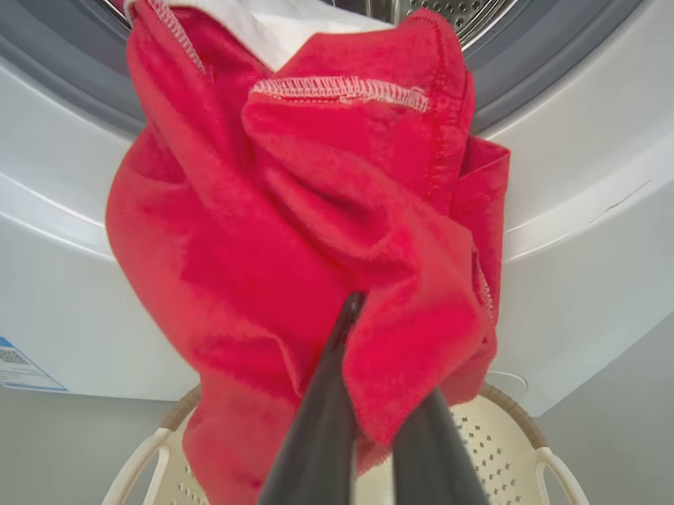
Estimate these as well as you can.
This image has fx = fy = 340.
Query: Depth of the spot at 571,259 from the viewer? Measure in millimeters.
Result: About 202 millimeters.
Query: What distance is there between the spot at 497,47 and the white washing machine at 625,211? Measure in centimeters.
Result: About 12 centimeters.
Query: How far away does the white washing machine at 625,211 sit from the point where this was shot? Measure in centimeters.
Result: About 17 centimeters.
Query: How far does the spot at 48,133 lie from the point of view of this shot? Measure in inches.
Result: About 8 inches.
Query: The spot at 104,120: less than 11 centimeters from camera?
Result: No.
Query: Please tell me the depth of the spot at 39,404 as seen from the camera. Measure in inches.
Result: About 16 inches.
